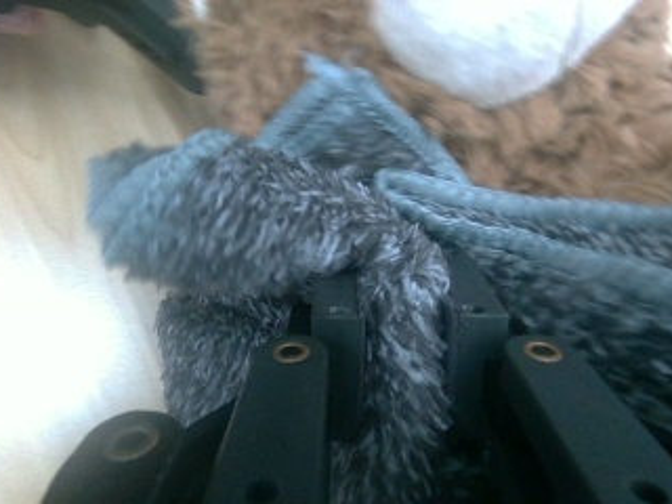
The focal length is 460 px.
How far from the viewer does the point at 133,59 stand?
0.207 metres

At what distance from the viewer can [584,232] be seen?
0.096 m

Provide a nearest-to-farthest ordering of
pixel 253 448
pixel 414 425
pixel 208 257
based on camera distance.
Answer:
pixel 253 448 → pixel 414 425 → pixel 208 257

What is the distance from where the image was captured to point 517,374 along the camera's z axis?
66 mm

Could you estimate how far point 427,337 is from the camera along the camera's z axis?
82 millimetres

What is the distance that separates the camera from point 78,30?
0.693 feet

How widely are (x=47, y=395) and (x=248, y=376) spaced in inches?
5.65

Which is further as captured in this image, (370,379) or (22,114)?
(22,114)

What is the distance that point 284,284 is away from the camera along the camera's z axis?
0.095m

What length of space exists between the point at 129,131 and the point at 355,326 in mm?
164

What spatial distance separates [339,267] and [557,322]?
0.046 m

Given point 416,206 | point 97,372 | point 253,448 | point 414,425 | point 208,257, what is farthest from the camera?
point 97,372

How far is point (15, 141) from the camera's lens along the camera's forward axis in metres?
0.197

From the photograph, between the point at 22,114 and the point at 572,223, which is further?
the point at 22,114

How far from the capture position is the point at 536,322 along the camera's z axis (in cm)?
9.3

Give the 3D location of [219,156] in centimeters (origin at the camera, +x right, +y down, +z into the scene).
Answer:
(-2.6, -2.1, 10.2)

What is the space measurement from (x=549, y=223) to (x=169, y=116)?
0.535 ft

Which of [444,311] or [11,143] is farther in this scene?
[11,143]

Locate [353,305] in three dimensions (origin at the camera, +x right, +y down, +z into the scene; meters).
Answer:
(0.003, 0.010, 0.081)

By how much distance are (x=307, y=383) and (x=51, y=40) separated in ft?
0.734

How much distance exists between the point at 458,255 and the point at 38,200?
6.90 inches

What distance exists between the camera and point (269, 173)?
3.94 inches

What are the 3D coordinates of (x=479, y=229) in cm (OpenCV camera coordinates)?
(3.5, -0.5, 11.0)
